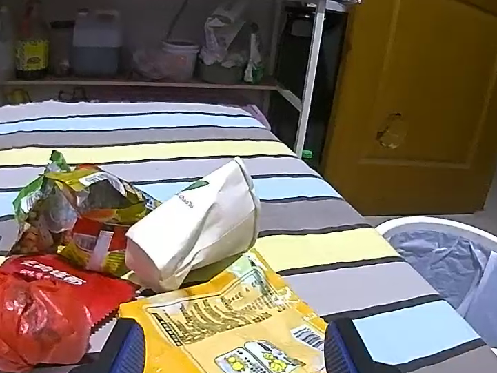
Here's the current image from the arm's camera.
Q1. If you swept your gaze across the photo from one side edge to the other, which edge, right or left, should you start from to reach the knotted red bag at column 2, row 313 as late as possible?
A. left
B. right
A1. B.

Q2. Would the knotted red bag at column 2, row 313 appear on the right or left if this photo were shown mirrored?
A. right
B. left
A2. A.

